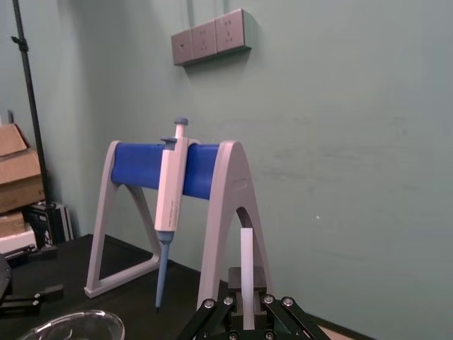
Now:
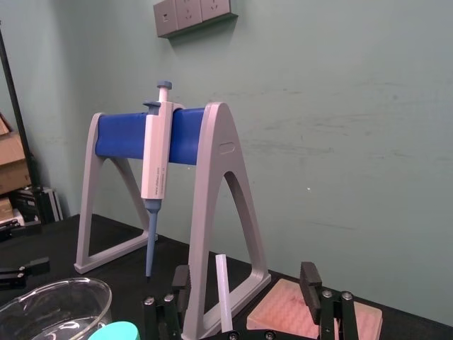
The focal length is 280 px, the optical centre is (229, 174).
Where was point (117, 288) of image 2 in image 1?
[126, 316]
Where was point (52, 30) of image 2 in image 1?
[74, 55]
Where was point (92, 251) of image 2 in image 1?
[102, 275]
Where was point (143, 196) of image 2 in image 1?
[156, 228]
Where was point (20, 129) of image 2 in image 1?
[38, 147]
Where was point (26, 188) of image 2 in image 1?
[39, 203]
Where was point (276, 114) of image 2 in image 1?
[286, 142]
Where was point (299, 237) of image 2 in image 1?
[308, 265]
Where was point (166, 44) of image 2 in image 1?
[182, 72]
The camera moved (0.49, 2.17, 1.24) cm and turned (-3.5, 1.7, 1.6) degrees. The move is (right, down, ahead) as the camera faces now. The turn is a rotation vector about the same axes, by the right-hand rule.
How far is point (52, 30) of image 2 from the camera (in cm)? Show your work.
Same point in image 1: (74, 55)
Lens distortion: small
Without the rotation = (74, 55) rotated by (3.5, -1.7, -1.6) degrees = (55, 37)
Disparity in y = 37 - 30 = 7 px, too small to triangulate
Depth ≈ 117.9 cm
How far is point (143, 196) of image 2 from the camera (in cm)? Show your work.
Same point in image 1: (156, 228)
Lens distortion: small
Without the rotation = (156, 228) rotated by (3.5, -1.7, -1.6) degrees = (149, 213)
Disparity in y = 213 - 196 = 17 px
Pixels from centre = 213 - 174 = 39 px
Depth = (focal length · move down - pixels from centre · move ahead) / disparity = (280 · 2.17 - 39 · 1.24) / 17 = (607.6 - 48.36) / 17 = 559.24 / 17 = 32.9 cm
